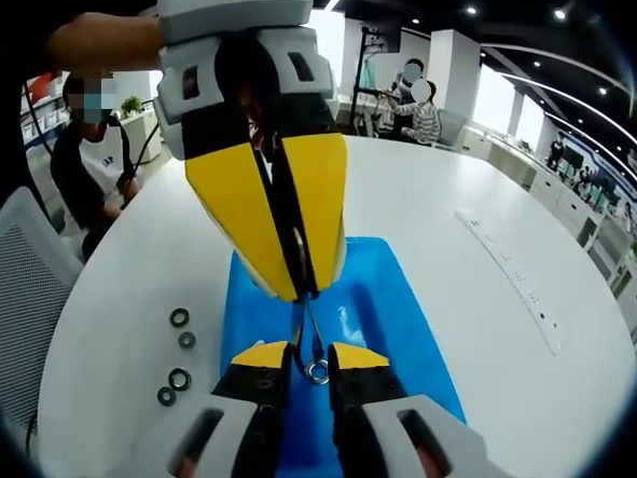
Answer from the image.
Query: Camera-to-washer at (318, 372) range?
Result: Close to 142mm.
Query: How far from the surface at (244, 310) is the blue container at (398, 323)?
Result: They're about 115mm apart.
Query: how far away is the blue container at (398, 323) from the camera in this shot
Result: Depth: 150mm.
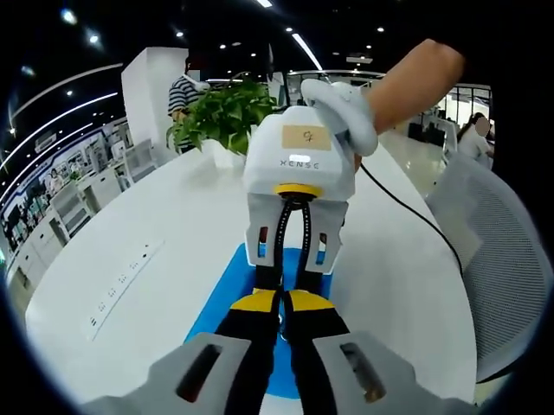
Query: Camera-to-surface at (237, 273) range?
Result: Close to 219mm.
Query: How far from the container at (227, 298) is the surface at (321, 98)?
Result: They're about 218mm apart.
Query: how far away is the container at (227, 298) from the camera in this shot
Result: Depth: 193mm.
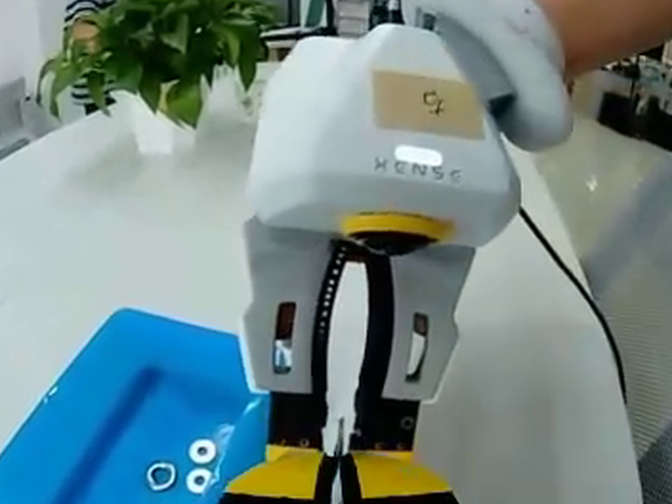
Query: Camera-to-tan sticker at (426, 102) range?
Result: Close to 82mm.
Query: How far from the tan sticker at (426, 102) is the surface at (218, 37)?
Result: They're about 557mm apart.
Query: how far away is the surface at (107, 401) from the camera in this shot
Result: Depth: 219mm.
